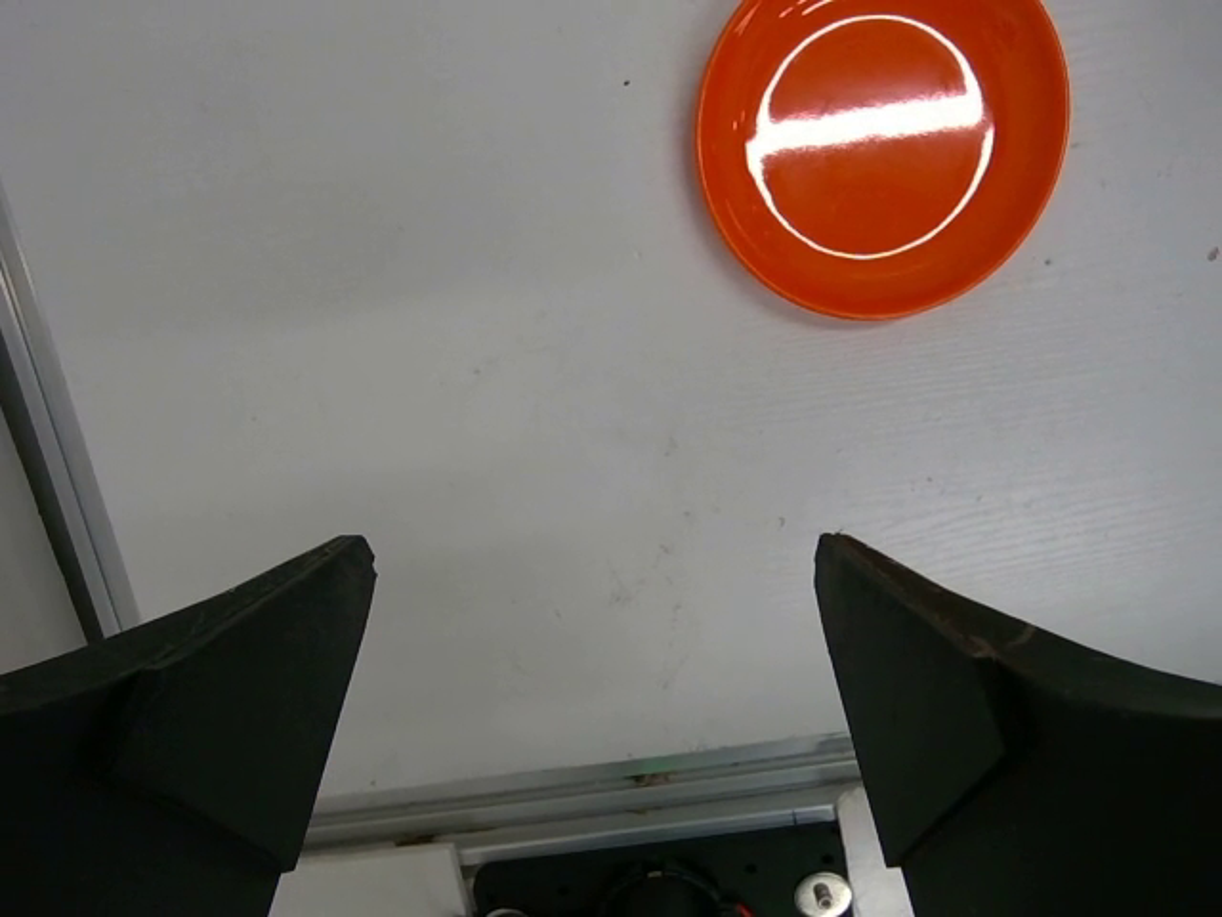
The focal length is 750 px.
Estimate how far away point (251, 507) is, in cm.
36.3
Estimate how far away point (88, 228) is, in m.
0.34
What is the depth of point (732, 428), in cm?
34.6
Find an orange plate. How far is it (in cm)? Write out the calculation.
Position in the image: (881, 138)
Edges: (699, 159), (1062, 159)
Size in the image = 1062 - 699 = 363 px
Real size ≈ 14.9 cm
Distance = focal length · real size / size in the image = 750 · 14.9 / 363 = 30.8 cm
